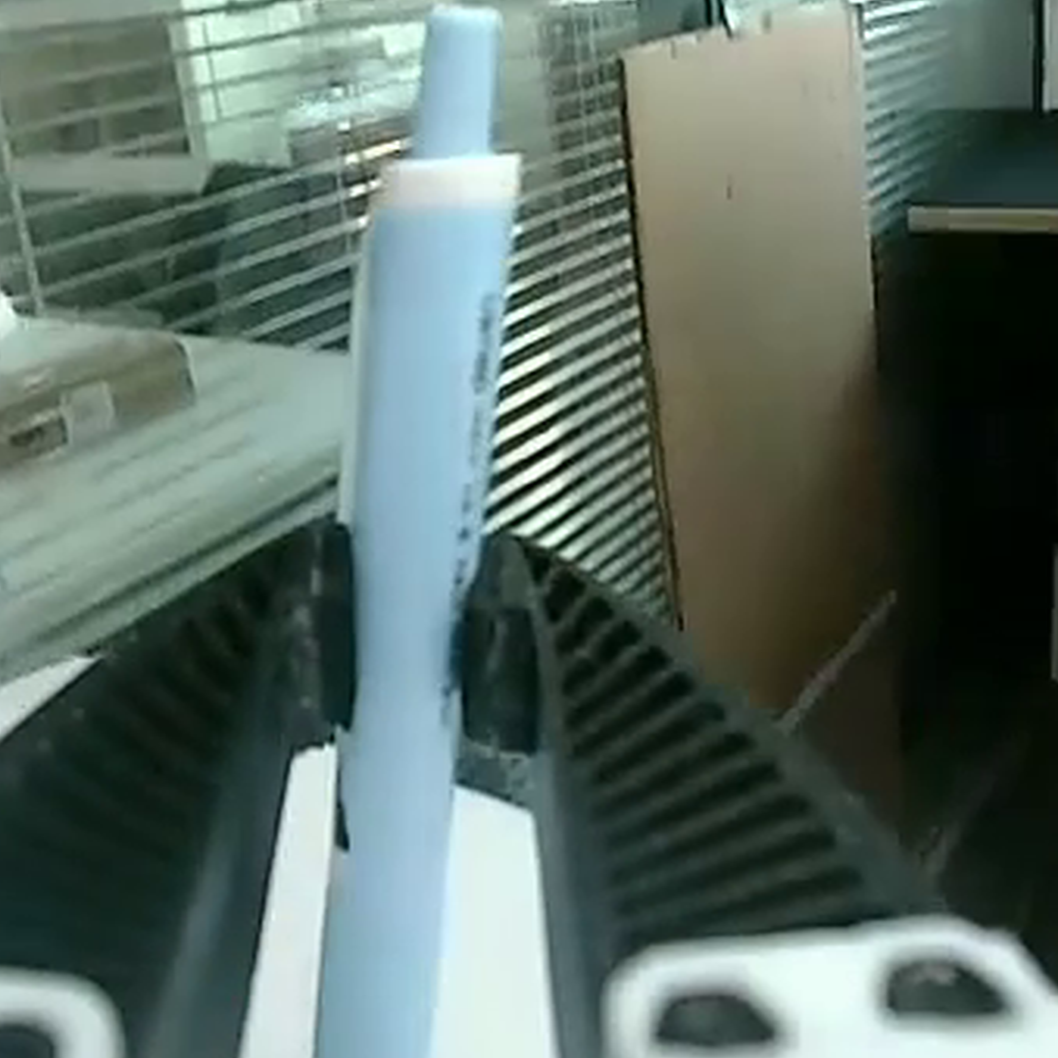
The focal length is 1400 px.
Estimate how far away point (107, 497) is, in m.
0.83
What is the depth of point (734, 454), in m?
1.34
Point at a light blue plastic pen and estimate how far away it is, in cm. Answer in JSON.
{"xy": [397, 538], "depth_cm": 12.9}
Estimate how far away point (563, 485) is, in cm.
115.1
